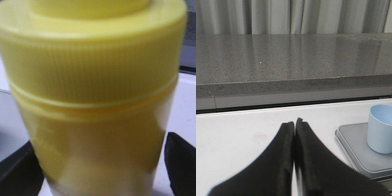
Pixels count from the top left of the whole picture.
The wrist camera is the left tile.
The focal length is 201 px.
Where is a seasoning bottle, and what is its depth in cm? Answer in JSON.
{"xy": [95, 81], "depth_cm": 6.6}
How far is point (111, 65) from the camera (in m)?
0.07
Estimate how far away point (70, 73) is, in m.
0.06
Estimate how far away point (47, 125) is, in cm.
7.2
